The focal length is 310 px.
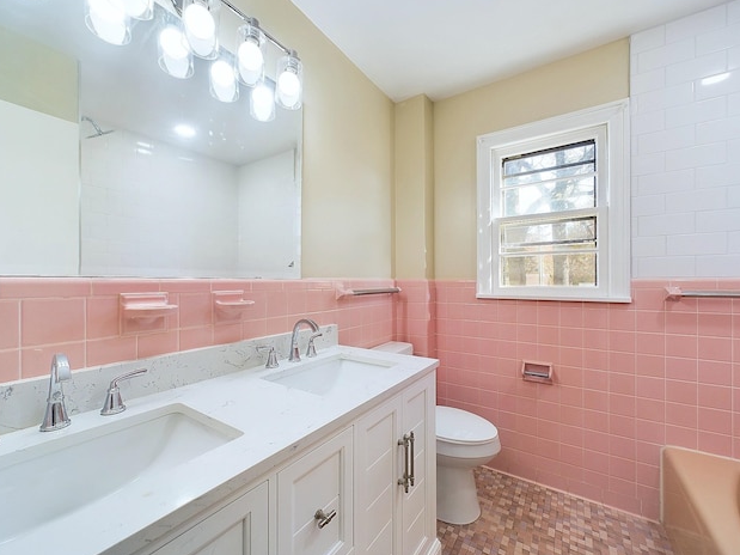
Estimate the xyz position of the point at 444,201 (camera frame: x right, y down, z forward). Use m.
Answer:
(0.52, -0.53, 2.19)

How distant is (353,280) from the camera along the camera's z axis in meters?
1.77

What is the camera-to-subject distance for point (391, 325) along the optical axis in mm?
2092

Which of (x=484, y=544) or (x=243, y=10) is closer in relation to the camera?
(x=243, y=10)

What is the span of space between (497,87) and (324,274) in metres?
1.65

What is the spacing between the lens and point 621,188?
166cm

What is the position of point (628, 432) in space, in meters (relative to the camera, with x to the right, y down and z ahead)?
(1.35, 0.81, 1.65)

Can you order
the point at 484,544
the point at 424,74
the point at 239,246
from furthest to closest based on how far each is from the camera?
the point at 424,74, the point at 484,544, the point at 239,246

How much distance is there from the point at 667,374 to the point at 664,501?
0.62 m

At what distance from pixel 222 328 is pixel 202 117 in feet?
2.51

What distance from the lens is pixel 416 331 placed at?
212cm

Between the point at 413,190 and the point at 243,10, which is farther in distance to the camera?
the point at 413,190

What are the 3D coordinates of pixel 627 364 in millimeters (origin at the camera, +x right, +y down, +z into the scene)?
(1348, 454, 1655)

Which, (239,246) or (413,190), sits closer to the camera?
(239,246)

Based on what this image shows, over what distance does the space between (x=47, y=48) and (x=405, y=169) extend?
1.78 meters

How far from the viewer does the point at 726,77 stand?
144 cm

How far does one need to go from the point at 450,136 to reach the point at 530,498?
2.27 m

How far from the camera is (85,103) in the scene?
855 mm

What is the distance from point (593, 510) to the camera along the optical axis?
1.67m

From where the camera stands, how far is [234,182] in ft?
4.05

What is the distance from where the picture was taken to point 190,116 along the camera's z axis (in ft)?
3.60

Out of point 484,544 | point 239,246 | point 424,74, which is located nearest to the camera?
point 239,246

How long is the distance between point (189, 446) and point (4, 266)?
0.59m
